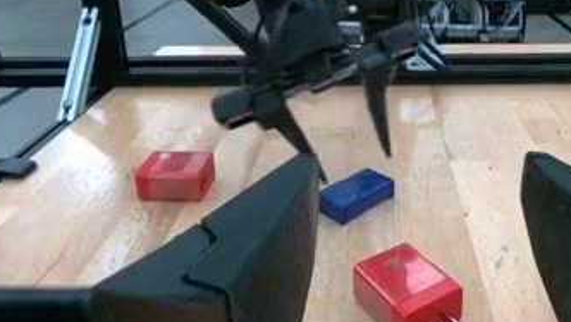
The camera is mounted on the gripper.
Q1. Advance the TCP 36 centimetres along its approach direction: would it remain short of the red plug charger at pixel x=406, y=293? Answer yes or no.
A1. no

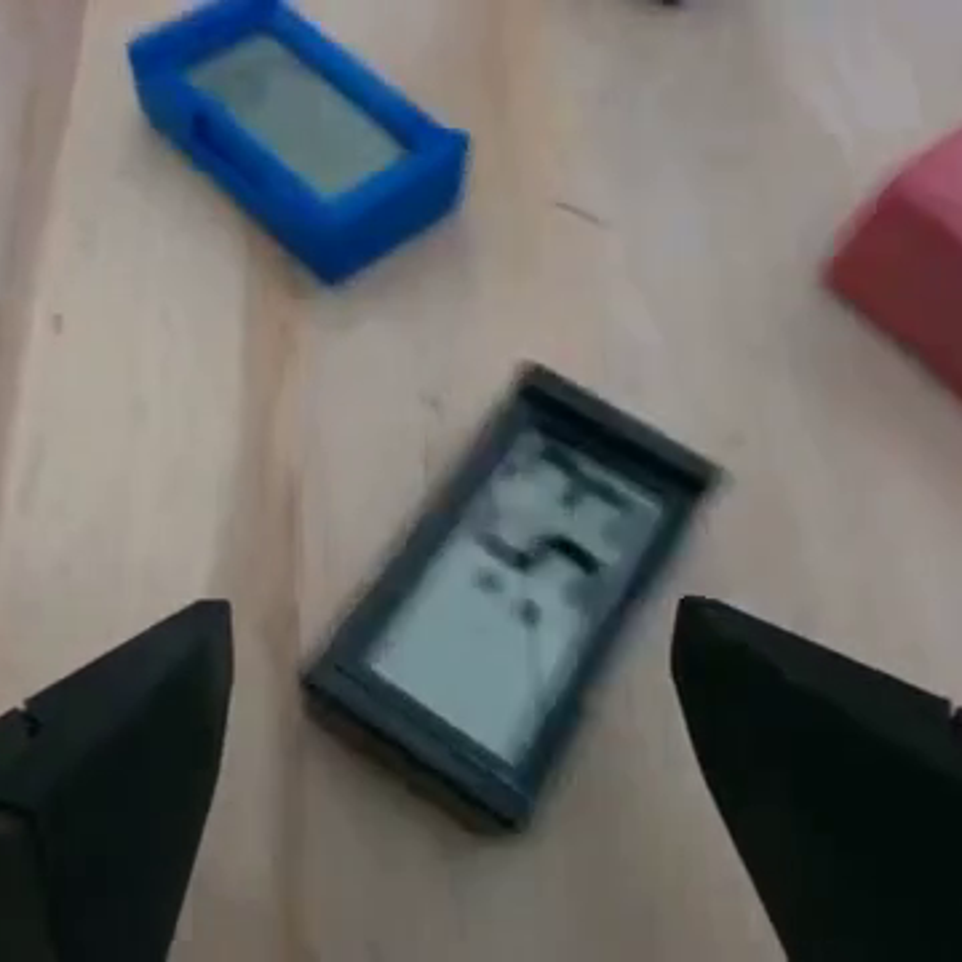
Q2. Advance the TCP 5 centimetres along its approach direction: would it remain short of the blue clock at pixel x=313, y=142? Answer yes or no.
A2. yes

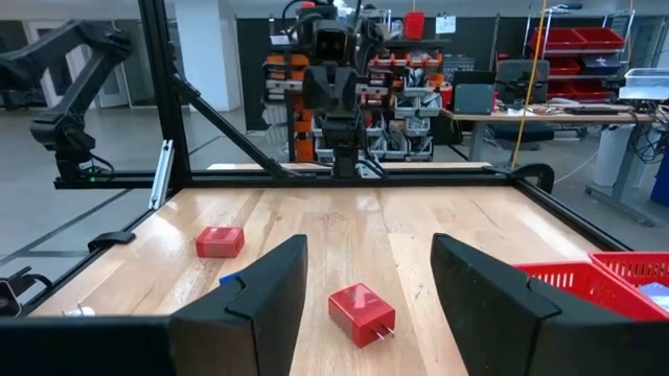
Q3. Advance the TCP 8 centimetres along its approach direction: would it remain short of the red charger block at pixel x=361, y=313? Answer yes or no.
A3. yes

